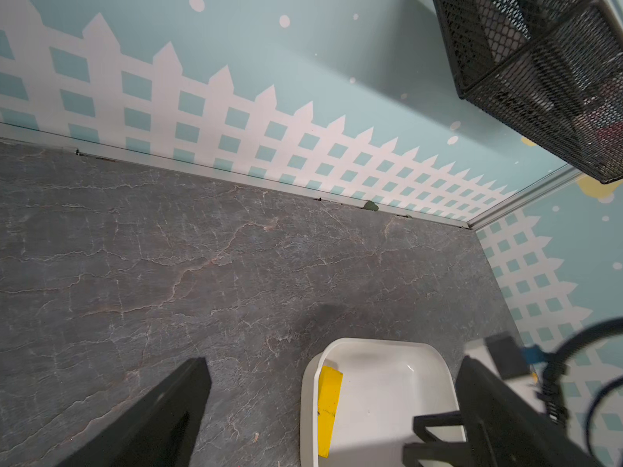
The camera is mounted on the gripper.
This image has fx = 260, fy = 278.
The gripper, to aim squarely at the yellow block @ (331, 376), must move in the image down.
Lining my fingers up with the yellow block @ (331, 376) takes a sideways move of 0.2 cm to the right.
The camera sees the yellow block @ (331, 376) at a depth of 35.8 cm.
